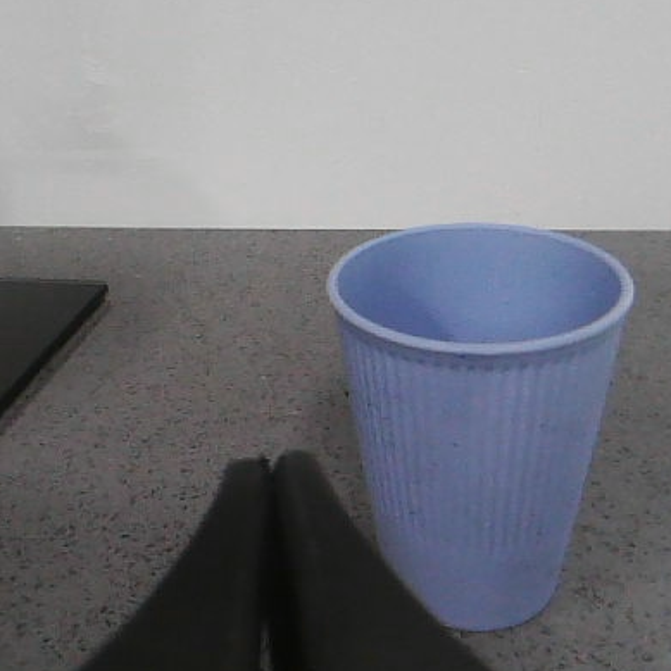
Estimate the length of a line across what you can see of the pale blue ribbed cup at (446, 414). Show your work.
Real span ≈ 6.6 cm
Endpoints: (351, 390), (590, 452)
Apparent span = √((590 - 351)² + (452 - 390)²) = 247 px
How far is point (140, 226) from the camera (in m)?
0.589
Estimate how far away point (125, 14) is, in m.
0.527
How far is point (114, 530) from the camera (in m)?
0.314
